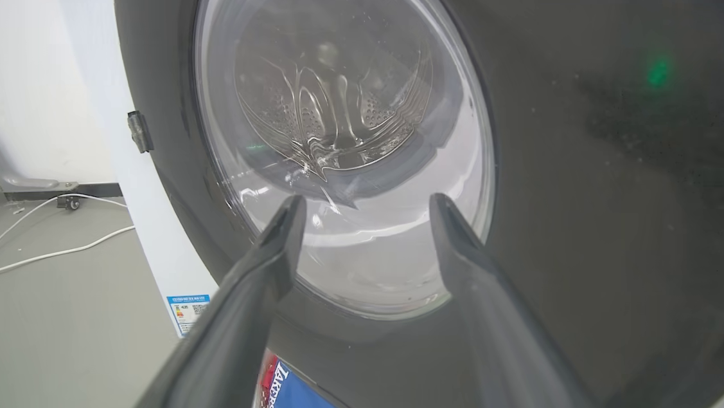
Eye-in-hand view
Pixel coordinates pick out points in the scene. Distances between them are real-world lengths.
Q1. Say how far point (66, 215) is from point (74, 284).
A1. 14.1 inches

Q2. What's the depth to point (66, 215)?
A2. 38.5 inches

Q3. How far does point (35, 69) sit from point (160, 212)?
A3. 31.4 inches

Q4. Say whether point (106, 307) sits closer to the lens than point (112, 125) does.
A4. no

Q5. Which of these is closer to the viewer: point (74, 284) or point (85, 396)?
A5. point (85, 396)

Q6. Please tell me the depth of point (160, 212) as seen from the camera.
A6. 18.0 inches

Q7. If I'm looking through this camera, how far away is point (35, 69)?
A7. 32.1 inches

